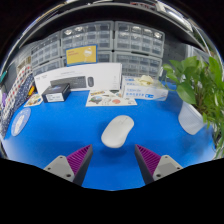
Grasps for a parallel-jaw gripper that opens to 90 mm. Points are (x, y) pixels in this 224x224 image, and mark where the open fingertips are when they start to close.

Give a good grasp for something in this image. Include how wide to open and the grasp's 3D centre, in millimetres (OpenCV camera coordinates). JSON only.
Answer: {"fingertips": [[105, 125], [131, 137]], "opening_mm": 83, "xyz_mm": [17, 56, 249]}

